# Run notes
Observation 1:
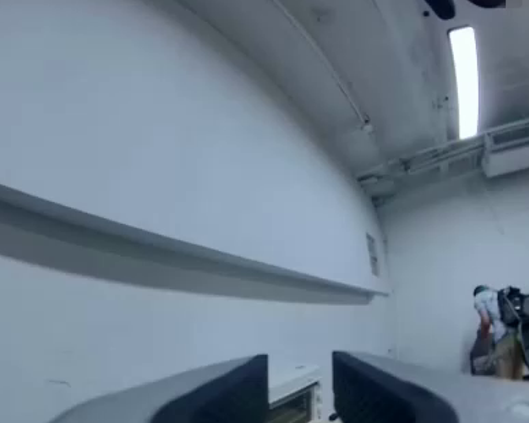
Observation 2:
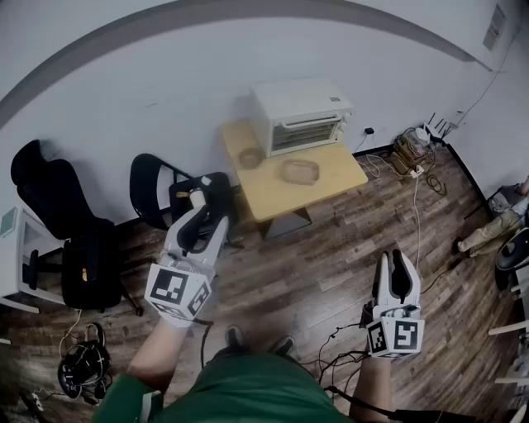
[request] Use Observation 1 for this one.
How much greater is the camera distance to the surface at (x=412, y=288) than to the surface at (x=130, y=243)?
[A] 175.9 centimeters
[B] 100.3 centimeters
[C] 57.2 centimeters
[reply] A
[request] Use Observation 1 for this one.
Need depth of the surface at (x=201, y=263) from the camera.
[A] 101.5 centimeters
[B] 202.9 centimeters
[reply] A
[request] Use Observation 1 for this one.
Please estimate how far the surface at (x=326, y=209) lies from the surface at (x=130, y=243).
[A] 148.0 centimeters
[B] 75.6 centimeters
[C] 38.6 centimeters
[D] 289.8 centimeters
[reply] A
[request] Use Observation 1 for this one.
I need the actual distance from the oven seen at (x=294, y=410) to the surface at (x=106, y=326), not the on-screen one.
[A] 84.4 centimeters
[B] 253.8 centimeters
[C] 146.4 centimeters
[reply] A
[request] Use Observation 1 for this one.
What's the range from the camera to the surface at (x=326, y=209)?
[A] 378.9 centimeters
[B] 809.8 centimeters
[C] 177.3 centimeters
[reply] C
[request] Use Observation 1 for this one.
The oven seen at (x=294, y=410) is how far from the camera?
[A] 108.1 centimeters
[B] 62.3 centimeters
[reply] B
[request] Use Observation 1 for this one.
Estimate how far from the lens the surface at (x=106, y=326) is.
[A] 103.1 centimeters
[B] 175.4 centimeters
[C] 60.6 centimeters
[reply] C
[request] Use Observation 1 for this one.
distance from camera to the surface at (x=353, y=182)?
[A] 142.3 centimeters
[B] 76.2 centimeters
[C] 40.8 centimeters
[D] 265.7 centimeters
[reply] D
